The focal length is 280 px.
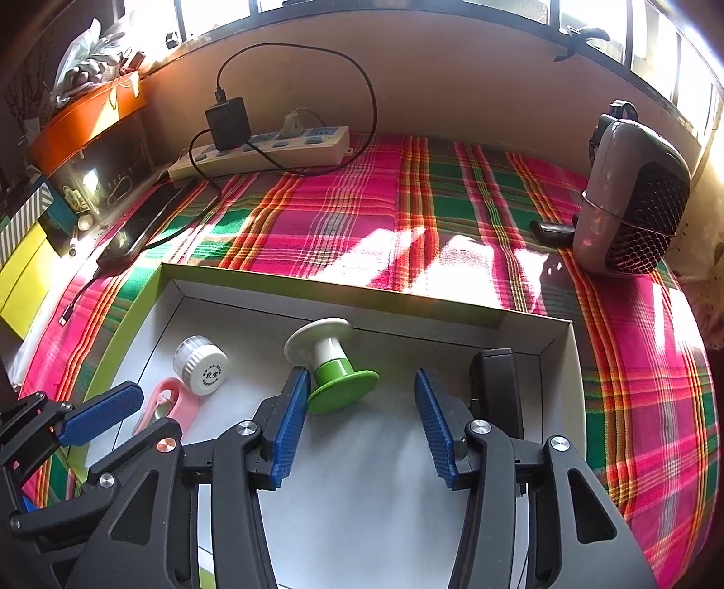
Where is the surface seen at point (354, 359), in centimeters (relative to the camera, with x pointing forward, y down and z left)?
(14.1, 2.8, 0.3)

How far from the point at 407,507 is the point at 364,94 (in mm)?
430

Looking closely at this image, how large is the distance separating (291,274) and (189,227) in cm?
14.5

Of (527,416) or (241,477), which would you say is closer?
(241,477)

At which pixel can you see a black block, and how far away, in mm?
(495, 385), 102 mm

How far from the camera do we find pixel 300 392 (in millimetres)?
103

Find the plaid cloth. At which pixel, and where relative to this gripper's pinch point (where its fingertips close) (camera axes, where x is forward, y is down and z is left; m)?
(362, 212), offset (0.093, -0.112, -0.001)

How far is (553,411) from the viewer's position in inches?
4.13

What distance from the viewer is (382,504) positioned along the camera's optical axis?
0.323ft

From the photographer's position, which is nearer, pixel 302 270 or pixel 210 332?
pixel 210 332

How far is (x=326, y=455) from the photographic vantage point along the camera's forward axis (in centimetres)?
11.3

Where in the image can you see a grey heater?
(634,204)

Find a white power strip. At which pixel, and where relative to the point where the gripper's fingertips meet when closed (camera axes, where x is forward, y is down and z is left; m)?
[269,148], offset (0.147, -0.217, 0.107)

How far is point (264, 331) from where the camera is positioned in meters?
0.15

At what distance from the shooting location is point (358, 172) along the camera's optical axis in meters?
0.27

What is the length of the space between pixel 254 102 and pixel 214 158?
130 mm

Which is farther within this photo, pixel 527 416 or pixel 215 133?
pixel 215 133

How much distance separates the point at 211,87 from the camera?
0.971 feet

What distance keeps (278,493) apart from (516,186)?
33.7 cm

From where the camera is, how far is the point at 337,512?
9.7 cm

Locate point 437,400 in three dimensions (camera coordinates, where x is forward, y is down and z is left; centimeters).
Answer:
(9.1, 3.4, -2.7)
